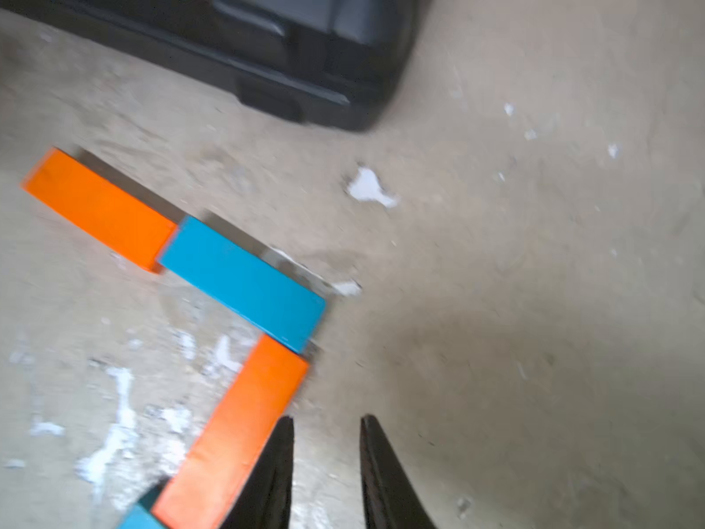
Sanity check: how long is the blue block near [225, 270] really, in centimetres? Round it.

9 cm

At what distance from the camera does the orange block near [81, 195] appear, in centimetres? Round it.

17 cm

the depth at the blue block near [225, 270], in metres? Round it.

0.16 m

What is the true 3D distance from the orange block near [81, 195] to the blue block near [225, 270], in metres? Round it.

0.09 m

